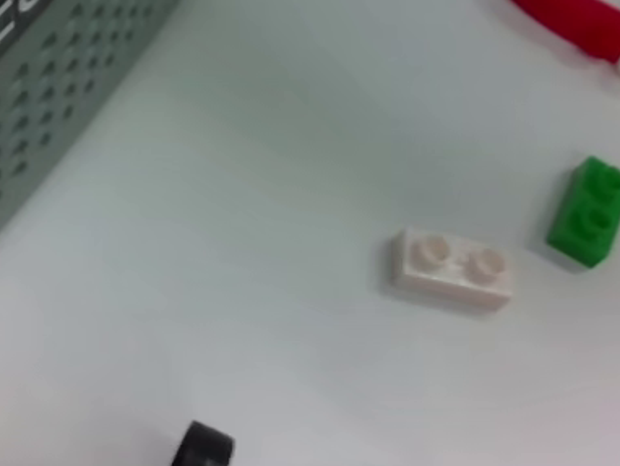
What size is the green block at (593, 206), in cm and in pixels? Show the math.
Actual span ≈ 3.1 cm
Opposite edges: (572, 256), (611, 167)
Span in pixels = √((611 − 572)² + (256 − 167)²) = 97 px
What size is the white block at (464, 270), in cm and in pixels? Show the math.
Actual span ≈ 3.3 cm
Opposite edges: (394, 254), (511, 282)
Span in pixels = √((511 − 394)² + (282 − 254)²) = 120 px
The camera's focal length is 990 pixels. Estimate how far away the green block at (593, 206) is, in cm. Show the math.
Distance = focal length × actual span / span in pixels = 990 × 3.1 / 97 = 31.6 cm
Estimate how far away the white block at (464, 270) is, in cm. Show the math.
Distance = focal length × actual span / span in pixels = 990 × 3.3 / 120 = 27.2 cm
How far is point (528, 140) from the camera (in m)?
0.322
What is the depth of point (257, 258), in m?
0.284
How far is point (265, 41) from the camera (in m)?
0.327
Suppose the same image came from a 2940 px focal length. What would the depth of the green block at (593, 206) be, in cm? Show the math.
Distance = focal length × actual span / span in pixels = 2940 × 3.1 / 97 = 94.0 cm
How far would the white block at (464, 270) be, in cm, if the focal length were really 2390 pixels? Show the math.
Distance = focal length × actual span / span in pixels = 2390 × 3.3 / 120 = 65.7 cm
